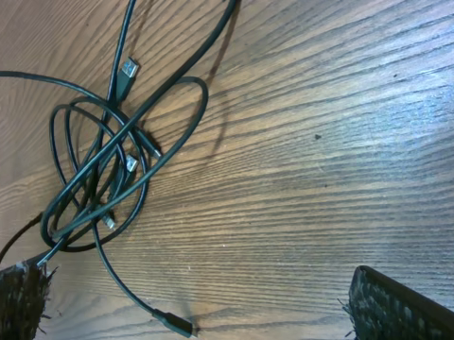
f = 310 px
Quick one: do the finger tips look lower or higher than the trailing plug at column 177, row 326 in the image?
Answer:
In the image, the finger tips appear higher than the trailing plug at column 177, row 326.
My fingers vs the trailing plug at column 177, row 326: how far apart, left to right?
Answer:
Just about 2.1 centimetres left.
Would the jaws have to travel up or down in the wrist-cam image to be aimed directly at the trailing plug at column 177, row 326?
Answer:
The gripper should go down.
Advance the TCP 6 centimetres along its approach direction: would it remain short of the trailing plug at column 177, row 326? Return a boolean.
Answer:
True
